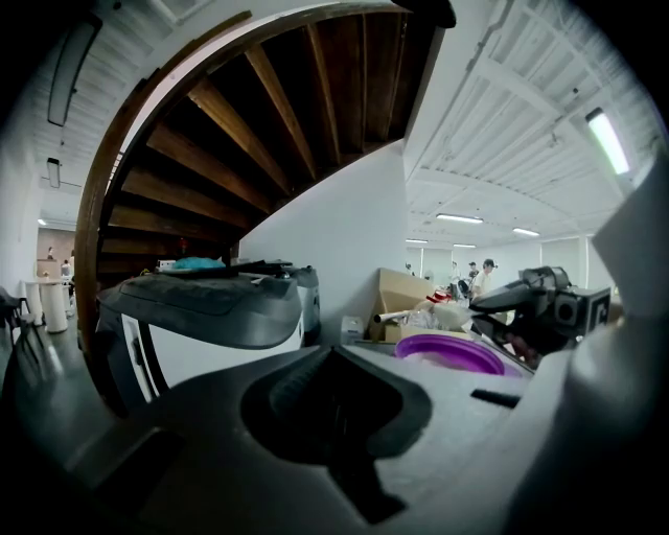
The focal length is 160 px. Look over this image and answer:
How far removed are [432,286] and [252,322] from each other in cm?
151.2

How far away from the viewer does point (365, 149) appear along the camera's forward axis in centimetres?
129.7

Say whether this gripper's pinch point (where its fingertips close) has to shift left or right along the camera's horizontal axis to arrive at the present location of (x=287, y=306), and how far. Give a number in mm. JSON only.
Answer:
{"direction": "left", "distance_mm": 118}

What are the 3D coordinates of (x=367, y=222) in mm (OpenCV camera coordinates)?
(333, -428, 1433)

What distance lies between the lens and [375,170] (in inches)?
54.59

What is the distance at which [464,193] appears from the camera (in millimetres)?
2097

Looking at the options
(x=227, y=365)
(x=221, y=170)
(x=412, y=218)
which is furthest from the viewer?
(x=412, y=218)

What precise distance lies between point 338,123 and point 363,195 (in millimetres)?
666

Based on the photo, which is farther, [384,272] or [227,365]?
[384,272]

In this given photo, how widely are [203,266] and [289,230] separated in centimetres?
106.7

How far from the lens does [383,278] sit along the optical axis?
135.6 centimetres

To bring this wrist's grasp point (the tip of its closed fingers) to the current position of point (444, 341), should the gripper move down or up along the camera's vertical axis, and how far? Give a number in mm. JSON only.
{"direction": "down", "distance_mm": 83}

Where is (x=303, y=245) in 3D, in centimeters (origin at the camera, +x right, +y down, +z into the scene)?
(-27.0, -21.4, 147.6)

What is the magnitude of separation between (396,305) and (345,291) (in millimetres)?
495

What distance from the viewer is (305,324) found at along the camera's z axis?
0.968 metres

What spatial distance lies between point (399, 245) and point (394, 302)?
0.575 m

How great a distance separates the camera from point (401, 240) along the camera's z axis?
1439mm

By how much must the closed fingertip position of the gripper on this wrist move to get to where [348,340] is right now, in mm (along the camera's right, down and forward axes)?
(104, 441, 901)

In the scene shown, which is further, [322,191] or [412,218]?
[412,218]

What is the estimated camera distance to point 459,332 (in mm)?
687

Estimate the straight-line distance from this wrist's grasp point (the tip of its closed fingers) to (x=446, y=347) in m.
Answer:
0.256

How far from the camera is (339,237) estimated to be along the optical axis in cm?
145.4

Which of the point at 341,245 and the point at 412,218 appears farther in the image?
the point at 412,218

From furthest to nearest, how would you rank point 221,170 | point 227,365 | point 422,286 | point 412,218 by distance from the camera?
point 412,218 → point 422,286 → point 221,170 → point 227,365

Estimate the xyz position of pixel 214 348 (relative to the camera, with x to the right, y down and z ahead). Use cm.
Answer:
(-20.1, 14.0, 21.7)

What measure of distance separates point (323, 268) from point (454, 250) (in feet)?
17.042

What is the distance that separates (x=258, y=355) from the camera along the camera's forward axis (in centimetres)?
25.6
